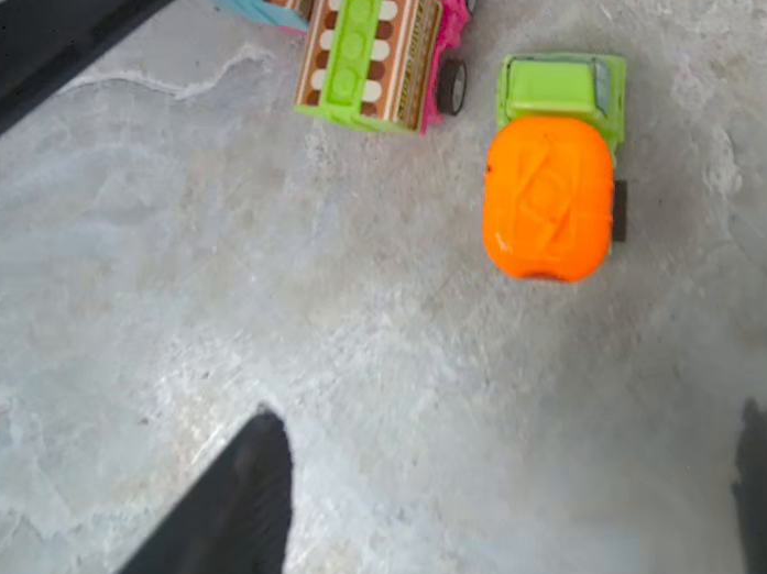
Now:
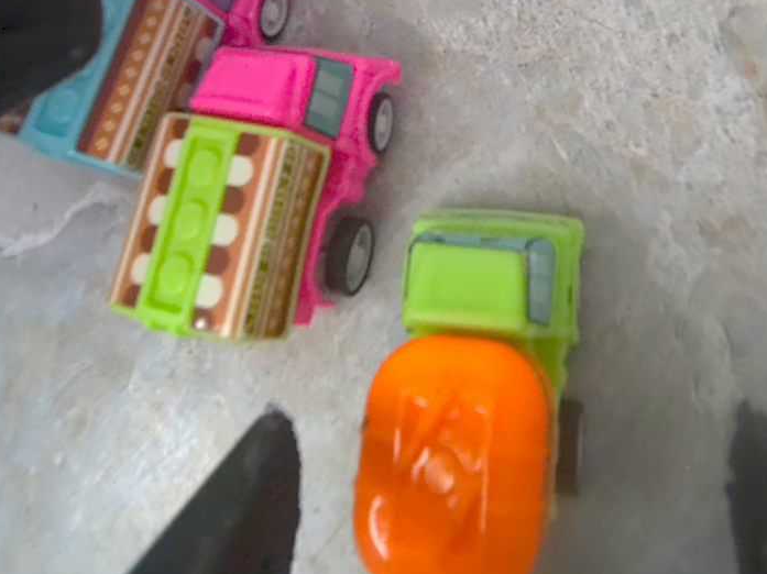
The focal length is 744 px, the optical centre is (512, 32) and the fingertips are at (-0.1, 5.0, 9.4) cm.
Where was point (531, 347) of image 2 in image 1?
[599, 124]
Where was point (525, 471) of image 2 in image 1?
[599, 195]
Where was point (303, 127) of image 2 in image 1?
out of view
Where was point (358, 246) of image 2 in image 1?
[458, 80]
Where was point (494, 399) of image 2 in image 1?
[578, 151]
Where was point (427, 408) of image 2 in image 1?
[533, 156]
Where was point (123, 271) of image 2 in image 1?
[304, 83]
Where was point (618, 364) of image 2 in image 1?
[651, 161]
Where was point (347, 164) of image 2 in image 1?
[451, 17]
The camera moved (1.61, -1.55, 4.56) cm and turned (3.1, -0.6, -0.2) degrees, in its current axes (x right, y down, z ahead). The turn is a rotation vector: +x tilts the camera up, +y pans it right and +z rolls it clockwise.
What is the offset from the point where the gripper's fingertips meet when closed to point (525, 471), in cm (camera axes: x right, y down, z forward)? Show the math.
Same point in image 1: (599, 195)
Lens distortion: small
With the camera's turn undone = (599, 195) rotated by (-3.1, 0.6, 0.2) degrees = (607, 238)
Parallax in y = 238 - 471 = -233 px
Pixels from centre = 238 - 32 = 206 px
Depth = (focal length · move down - pixels from centre · move ahead) / parallax = (744 · (-1.55) - 206 · 4.56) / (-233) = (-1153.2 - 939.36) / (-233) = -2092.56 / (-233) = 9.0 cm
Right of the camera ≈ 0.2 cm
Down from the camera ≈ 5.0 cm
Offset = (right, down, depth) - fingertips = (0.2, 5.0, 9.0) - (-0.1, 5.0, 9.4) = (0.3, 0.0, -0.4) cm
Would closing now pinch that exact spot? yes
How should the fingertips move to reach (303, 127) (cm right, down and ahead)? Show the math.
Same point in image 1: out of view, so can't triangulate
Depth ≈ 12.0 cm
Right of the camera = (x - centre x) · depth / focal length = (303 - 512) · 12.0 / 744 = -3.4 cm
Down from the camera = (y - centre y) · depth / focal length = (127 - 32) · 12.0 / 744 = 1.5 cm
Offset = (right, down, depth) - fingertips = (-3.4, 1.5, 12.0) - (-0.1, 5.0, 9.4) = (-3.3, -3.5, 2.6) cm
Would closing now pinch that exact spot? no
